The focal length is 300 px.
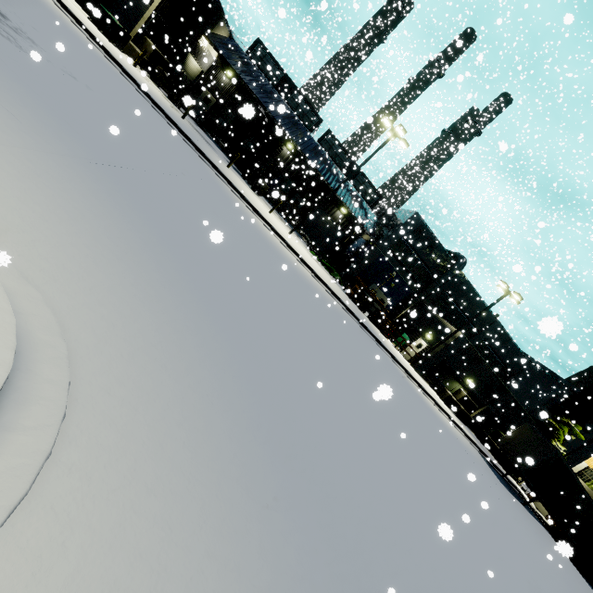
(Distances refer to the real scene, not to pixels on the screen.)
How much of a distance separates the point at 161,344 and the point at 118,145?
5798 mm

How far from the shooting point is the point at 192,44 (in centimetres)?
2539

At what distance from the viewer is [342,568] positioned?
120 inches

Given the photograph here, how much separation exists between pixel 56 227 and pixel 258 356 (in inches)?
122

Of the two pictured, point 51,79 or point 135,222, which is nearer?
point 135,222

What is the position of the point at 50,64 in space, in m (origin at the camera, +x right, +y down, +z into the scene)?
(-5.72, -5.40, 6.90)

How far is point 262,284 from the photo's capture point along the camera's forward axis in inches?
315

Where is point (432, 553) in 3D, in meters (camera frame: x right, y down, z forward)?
(2.23, 4.23, 4.88)

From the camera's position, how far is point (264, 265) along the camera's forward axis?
9789mm

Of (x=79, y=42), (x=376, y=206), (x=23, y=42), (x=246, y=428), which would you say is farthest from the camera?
(x=376, y=206)

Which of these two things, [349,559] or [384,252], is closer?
[349,559]

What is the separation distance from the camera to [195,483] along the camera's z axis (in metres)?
2.42

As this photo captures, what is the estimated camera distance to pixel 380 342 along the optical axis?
19.7 metres

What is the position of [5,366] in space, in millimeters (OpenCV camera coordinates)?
(-1631, 391, 1659)

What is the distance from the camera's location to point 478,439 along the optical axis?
2764 cm

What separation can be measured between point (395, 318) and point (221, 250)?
2756 centimetres

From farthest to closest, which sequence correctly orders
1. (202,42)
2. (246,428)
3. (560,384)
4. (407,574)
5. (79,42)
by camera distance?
1. (560,384)
2. (202,42)
3. (79,42)
4. (407,574)
5. (246,428)

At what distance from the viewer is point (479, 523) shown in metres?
8.51

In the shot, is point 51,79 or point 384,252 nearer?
point 51,79

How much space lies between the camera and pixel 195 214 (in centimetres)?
764

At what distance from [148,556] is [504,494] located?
22762mm

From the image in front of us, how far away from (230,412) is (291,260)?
12.3 meters

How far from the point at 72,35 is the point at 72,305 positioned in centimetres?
1470
